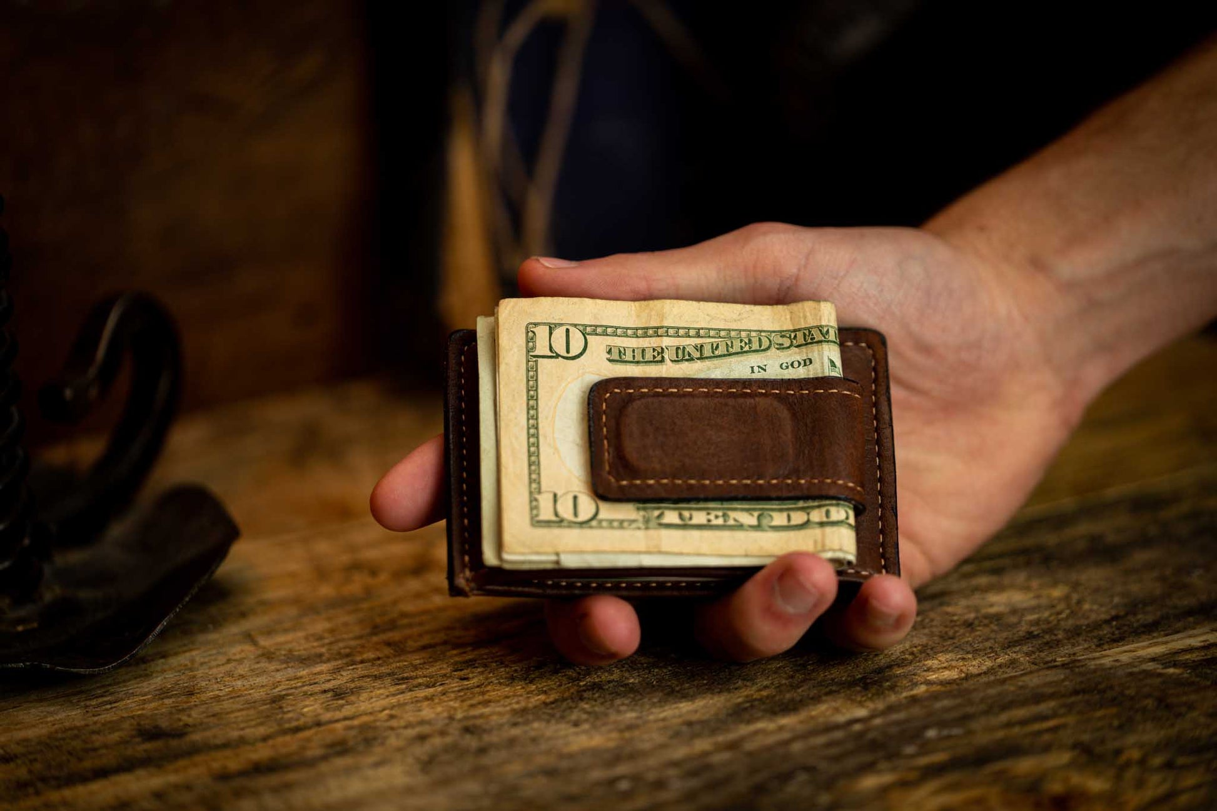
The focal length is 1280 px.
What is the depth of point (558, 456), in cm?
28.9
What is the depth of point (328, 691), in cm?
28.9
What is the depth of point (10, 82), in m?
0.436
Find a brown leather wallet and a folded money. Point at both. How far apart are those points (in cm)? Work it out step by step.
Brown leather wallet: pixel (696, 464), depth ≈ 28.6 cm
Folded money: pixel (561, 430), depth ≈ 29.1 cm
Offset across the image ≈ 3.1 cm
Depth offset = 29.1 - 28.6 = 0.5 cm
Total distance = √(offset across the image² + depth offset²) = √(3.1² + 0.5²) = 3.1 cm
